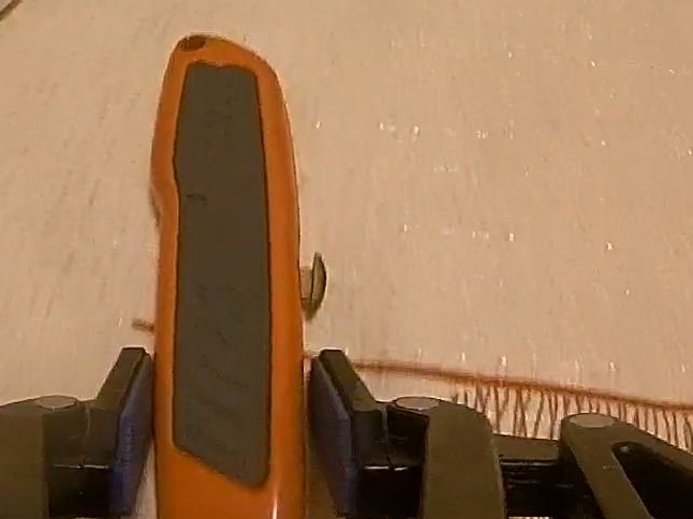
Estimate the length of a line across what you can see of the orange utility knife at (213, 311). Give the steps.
Physical span: about 2.6 cm
Edge pixels: (156, 312), (303, 311)
Apparent span = sqrt((303 - 156)^2 + (312 - 311)^2) = 147 px
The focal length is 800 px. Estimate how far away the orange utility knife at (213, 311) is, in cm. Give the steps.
Depth = focal length * physical span / apparent span = 800 * 2.6 / 147 = 14.1 cm
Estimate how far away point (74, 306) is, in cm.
18.5
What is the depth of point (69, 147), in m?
0.218
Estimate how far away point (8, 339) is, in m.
0.180
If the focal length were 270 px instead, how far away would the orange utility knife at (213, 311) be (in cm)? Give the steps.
Depth = focal length * physical span / apparent span = 270 * 2.6 / 147 = 4.8 cm
